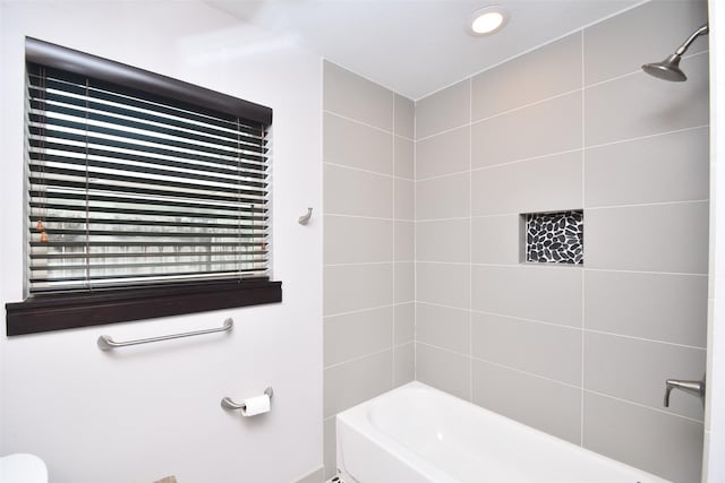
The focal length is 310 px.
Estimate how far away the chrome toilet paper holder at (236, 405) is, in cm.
138.7
